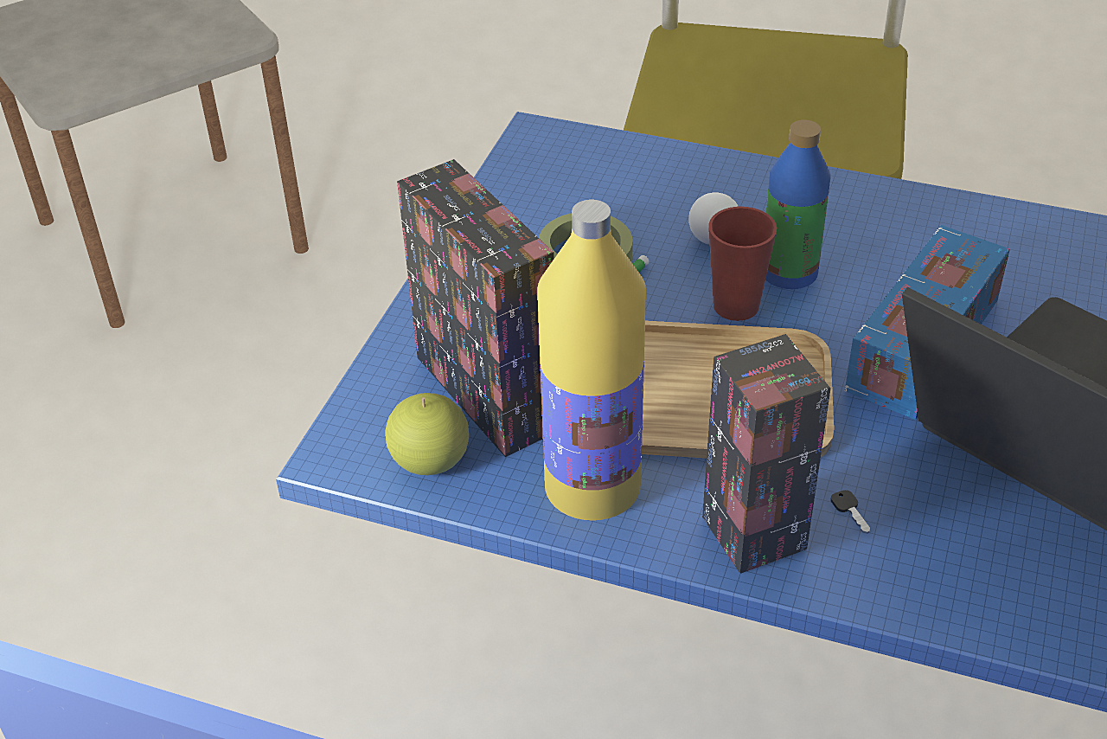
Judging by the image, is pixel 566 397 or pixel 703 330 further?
pixel 703 330

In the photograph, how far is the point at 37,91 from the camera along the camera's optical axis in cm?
245.7

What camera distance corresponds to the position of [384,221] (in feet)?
9.624

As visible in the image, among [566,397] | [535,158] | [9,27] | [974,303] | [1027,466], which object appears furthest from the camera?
[9,27]

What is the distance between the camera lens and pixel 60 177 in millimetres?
3067

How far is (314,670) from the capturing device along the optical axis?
7.042 ft

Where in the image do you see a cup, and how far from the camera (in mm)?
[739, 262], 1446 mm

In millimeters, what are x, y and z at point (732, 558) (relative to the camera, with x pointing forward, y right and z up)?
(1273, 155, -164)

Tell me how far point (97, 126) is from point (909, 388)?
2324mm

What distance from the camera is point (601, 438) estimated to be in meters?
1.244

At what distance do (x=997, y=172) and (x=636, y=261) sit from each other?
1.686m

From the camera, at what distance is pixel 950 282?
56.56 inches

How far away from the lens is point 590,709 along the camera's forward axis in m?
2.087

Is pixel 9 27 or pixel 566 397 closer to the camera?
pixel 566 397

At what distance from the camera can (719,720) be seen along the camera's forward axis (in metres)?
2.069

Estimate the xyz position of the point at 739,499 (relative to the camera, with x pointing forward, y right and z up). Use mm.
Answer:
(1217, 154, -108)

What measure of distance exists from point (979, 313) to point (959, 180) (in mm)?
1611

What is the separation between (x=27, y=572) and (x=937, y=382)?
5.120 ft
